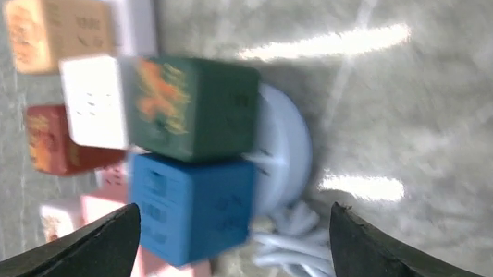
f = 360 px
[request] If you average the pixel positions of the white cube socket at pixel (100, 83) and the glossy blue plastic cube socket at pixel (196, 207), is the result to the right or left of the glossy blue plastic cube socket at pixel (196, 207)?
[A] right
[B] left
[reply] B
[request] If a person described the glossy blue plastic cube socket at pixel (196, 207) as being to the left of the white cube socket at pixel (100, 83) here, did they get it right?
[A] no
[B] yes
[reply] A
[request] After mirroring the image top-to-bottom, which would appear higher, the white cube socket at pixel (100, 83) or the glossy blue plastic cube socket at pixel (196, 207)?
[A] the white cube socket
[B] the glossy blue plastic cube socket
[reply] B
